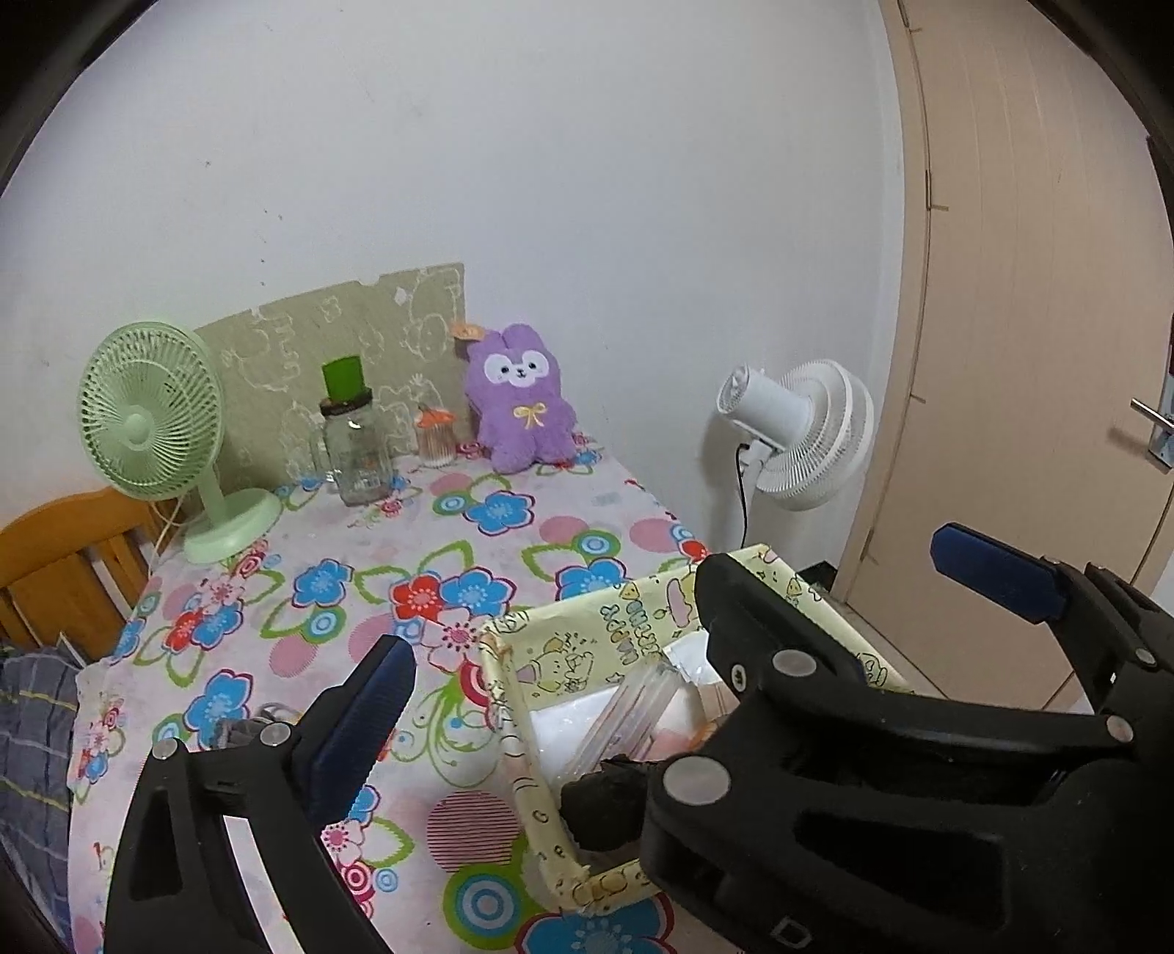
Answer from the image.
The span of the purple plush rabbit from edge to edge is 0.13 meters.
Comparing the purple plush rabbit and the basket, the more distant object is the purple plush rabbit.
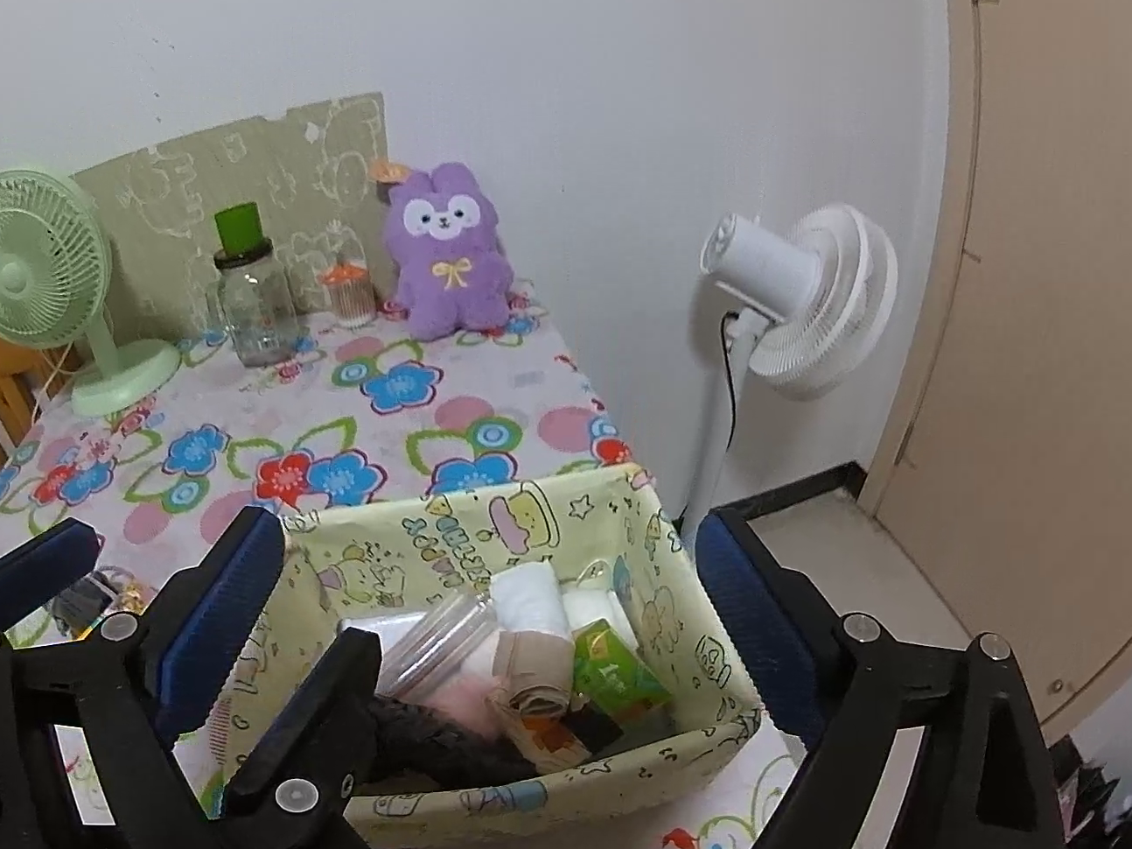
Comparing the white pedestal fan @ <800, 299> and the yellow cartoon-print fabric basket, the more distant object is the white pedestal fan.
